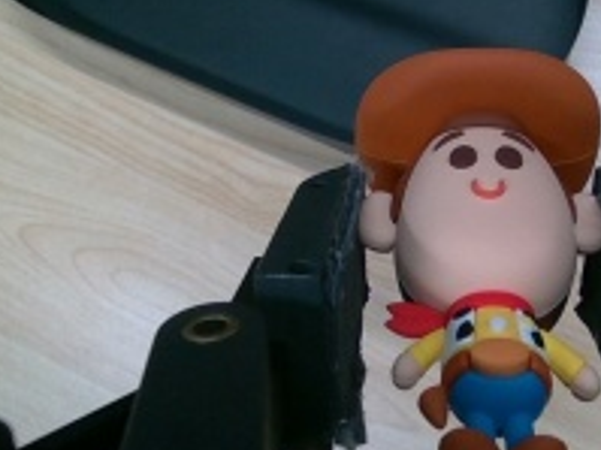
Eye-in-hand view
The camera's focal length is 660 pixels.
closer to camera (pixel <569, 430> vs pixel <487, 231>): Pixel <487, 231>.
closer to camera (pixel <179, 206> vs pixel <303, 246>): Pixel <303, 246>.
pixel <288, 161> depth estimate: 0.301 m.
distance camera to pixel <22, 291>: 0.331 m.
depth to pixel <264, 209>: 0.301 m.
Distance (pixel <288, 161>, pixel <487, 231>): 0.221 m.
pixel <179, 206>–pixel <303, 246> distance: 0.237 m.
